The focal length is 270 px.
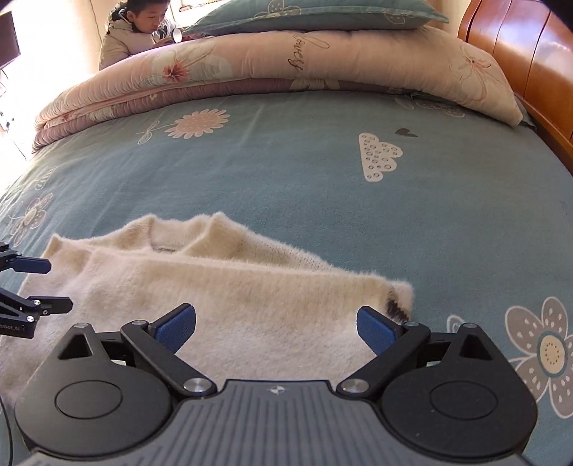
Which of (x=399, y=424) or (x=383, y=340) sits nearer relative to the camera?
(x=399, y=424)

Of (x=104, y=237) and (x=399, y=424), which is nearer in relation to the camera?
(x=399, y=424)

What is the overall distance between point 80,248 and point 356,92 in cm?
65.1

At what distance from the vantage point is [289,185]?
0.338 metres

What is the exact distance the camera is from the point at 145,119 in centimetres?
63.5

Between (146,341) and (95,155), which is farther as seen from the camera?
(95,155)

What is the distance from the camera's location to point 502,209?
269mm

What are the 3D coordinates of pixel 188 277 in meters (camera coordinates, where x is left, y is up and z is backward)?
(0.078, -0.027, -0.223)

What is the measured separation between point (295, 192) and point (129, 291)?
223mm

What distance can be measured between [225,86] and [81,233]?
51.0 cm

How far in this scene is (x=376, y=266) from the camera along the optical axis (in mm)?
246

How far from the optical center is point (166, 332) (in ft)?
0.322

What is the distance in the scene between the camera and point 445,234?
259 mm

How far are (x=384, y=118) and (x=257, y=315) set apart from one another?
0.449 m

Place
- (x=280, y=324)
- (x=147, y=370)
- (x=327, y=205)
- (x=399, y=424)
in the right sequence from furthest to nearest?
(x=327, y=205)
(x=280, y=324)
(x=147, y=370)
(x=399, y=424)

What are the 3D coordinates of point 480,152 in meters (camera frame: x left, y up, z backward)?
(-0.362, 0.171, -0.355)

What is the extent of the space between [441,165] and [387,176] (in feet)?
0.343

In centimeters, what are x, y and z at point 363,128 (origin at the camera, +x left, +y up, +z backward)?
(-14.9, 20.9, -42.1)

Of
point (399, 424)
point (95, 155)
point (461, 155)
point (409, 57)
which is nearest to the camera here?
point (399, 424)

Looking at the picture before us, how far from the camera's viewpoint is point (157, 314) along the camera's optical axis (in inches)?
8.10

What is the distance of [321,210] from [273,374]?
0.192 meters

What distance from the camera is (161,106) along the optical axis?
2.202 feet

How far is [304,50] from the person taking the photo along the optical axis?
1.546 ft
